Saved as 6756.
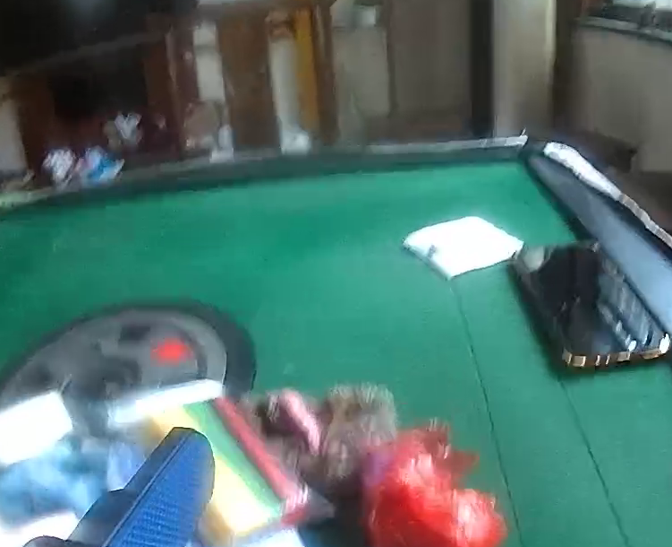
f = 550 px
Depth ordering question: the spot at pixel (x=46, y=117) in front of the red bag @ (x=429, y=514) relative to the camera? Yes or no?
No.
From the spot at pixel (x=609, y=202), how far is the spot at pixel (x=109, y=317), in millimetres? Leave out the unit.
484
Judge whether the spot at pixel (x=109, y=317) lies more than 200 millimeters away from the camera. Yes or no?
Yes.
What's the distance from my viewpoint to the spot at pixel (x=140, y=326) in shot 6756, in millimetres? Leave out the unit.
425
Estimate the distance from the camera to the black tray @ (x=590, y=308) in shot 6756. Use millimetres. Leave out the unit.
349
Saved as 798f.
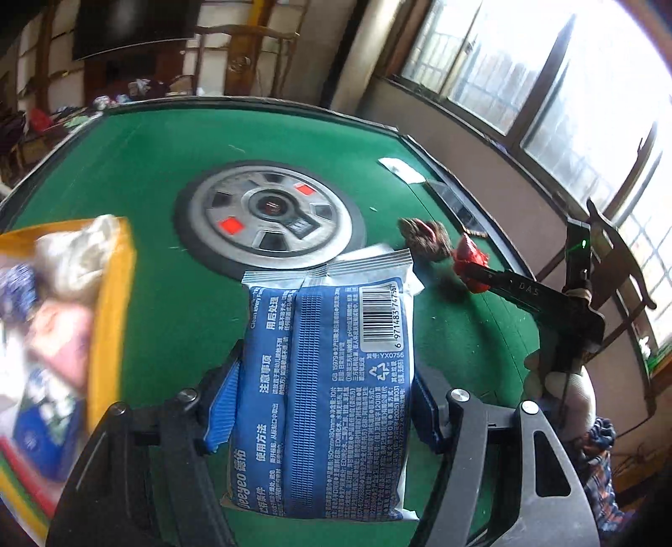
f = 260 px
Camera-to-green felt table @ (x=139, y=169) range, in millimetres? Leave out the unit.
268
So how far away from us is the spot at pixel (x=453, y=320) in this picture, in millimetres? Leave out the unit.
255
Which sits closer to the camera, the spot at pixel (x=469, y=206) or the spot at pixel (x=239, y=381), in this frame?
spot at pixel (x=239, y=381)
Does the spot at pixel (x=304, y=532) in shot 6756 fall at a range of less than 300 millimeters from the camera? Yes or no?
Yes.
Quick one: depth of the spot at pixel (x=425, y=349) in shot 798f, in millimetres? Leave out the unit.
221
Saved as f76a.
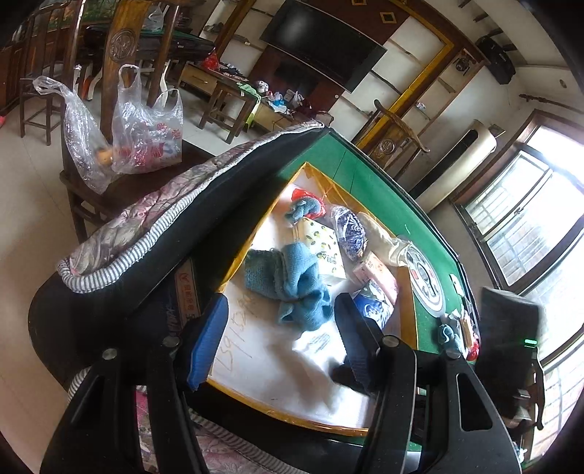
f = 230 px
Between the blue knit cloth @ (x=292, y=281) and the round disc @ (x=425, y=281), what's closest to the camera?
blue knit cloth
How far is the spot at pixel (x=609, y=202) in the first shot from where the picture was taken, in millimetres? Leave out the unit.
505
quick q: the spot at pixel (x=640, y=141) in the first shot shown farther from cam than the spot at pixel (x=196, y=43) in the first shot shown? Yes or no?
No.
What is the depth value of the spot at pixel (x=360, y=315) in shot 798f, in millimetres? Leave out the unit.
101
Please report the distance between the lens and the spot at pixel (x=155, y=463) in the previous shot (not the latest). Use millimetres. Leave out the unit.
96
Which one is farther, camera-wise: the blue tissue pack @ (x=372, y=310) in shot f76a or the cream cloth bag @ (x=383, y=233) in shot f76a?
cream cloth bag
